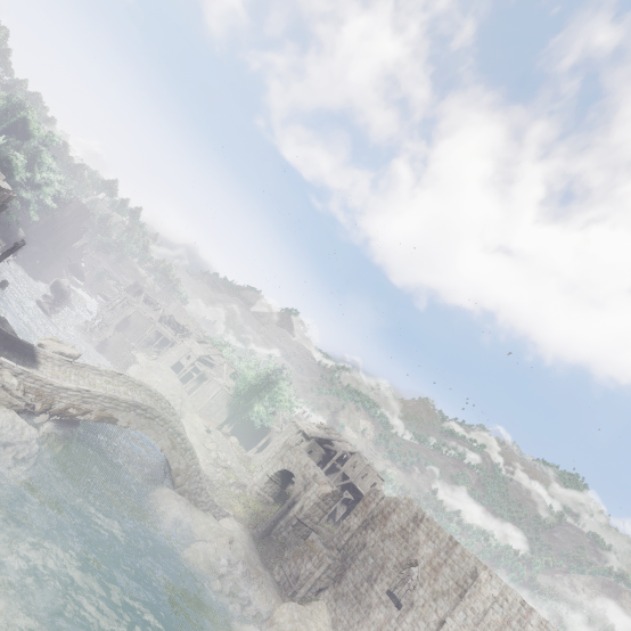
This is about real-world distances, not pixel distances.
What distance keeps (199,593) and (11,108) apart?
4544 centimetres

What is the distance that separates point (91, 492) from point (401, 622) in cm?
1984

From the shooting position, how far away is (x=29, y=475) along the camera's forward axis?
16935mm

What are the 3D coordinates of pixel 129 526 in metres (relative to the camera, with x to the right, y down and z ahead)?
(-10.34, 11.85, 20.14)

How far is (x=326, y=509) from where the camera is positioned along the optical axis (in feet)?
103

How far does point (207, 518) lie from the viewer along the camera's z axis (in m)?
25.0

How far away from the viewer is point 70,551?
51.0 feet

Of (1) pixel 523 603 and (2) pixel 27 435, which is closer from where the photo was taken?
(2) pixel 27 435

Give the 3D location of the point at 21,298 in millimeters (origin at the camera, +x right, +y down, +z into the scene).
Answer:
(-29977, -1491, 38548)

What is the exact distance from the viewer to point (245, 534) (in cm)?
2683

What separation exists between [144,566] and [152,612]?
2.63m

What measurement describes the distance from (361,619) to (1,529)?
20.7 metres

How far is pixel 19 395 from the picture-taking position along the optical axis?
18257 mm

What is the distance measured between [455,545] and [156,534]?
18.6 metres

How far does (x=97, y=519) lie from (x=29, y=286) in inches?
1633

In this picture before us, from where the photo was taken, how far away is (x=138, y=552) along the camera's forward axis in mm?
18808

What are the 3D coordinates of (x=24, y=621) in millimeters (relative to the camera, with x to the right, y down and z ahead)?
(-9383, 9927, 11657)

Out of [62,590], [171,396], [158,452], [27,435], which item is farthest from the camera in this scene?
[171,396]

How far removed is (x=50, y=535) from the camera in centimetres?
1541

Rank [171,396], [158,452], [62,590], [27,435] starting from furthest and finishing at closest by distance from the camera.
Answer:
[171,396] → [158,452] → [27,435] → [62,590]

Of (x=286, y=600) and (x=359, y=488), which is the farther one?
(x=359, y=488)

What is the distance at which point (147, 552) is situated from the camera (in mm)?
18897

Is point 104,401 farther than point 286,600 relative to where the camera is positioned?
No
